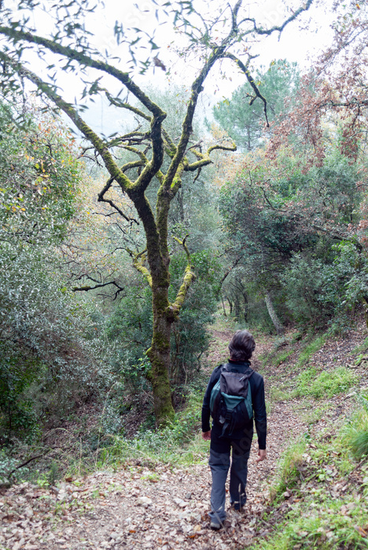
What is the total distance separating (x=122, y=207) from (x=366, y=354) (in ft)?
46.5

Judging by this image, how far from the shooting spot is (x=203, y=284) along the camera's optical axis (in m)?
14.2

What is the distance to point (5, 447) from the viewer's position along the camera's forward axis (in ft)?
28.1

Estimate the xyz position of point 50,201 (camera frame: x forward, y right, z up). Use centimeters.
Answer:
(1054, -313, 172)

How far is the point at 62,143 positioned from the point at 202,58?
423 centimetres

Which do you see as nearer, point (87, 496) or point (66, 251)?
point (87, 496)

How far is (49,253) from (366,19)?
28.6 ft

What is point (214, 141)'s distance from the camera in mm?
28394

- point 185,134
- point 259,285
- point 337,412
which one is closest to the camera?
point 337,412

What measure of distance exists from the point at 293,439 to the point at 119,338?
7.06 metres

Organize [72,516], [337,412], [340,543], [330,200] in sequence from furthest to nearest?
1. [330,200]
2. [337,412]
3. [72,516]
4. [340,543]

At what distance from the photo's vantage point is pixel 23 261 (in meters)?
8.38

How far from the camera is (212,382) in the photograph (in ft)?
14.4

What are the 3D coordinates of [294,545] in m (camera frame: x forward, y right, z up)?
(3.45, 0.90, -2.20)

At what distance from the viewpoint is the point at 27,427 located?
10.2m

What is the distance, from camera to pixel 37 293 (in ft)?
28.0

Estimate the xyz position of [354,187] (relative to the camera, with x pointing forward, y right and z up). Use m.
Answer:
(15.19, 5.93, 3.03)

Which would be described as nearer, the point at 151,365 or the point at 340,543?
the point at 340,543

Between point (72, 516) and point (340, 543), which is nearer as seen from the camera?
point (340, 543)

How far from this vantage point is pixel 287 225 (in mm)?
16347

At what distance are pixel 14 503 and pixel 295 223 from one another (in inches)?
526

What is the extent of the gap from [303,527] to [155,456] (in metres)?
3.90

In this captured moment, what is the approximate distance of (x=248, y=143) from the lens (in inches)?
1368
